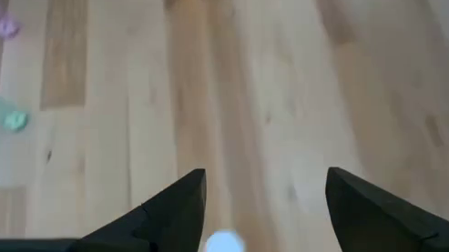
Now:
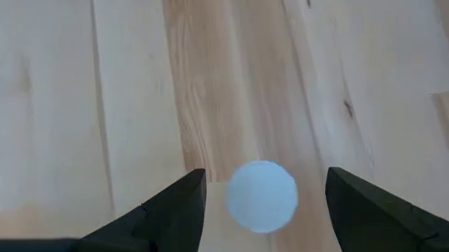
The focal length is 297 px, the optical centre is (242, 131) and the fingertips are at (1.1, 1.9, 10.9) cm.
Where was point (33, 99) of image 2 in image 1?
[85, 175]
